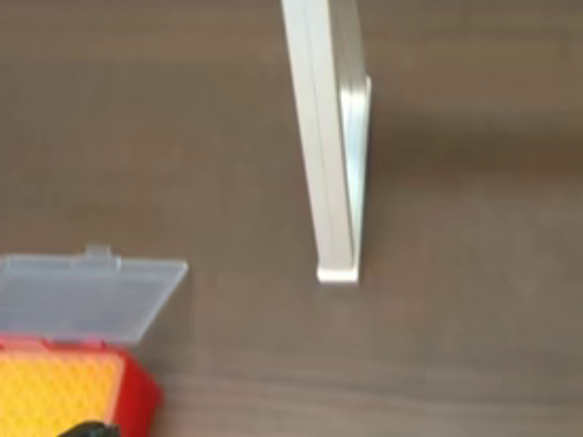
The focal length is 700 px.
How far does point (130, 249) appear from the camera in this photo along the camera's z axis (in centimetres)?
48.7

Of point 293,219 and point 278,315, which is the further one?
point 293,219

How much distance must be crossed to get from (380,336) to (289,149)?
0.522ft

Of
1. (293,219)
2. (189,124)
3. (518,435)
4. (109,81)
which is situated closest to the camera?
(518,435)

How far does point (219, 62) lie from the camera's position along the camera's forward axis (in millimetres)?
566

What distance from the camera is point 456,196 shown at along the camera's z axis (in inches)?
18.50

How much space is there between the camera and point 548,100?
0.501 m

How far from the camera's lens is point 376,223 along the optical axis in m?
0.468

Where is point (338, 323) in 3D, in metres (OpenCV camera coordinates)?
(0.030, 0.065, 0.435)

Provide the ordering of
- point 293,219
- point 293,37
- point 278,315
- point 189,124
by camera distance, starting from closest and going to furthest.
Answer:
point 293,37 < point 278,315 < point 293,219 < point 189,124

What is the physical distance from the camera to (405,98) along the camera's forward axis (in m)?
0.521

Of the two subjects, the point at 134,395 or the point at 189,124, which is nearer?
the point at 134,395

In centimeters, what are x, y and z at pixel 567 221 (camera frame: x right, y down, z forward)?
(18.6, 0.2, 44.5)

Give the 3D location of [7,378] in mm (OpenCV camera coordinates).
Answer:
(-142, 82, 386)

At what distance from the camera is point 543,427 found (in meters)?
0.380

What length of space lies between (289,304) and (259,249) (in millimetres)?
46

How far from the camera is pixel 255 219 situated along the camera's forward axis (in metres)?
0.484

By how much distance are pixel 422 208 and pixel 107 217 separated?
215 millimetres

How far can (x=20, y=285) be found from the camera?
1.561 feet

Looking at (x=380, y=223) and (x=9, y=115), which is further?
(x=9, y=115)

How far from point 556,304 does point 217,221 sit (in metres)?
0.232

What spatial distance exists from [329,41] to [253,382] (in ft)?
0.689

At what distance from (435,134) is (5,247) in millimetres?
303
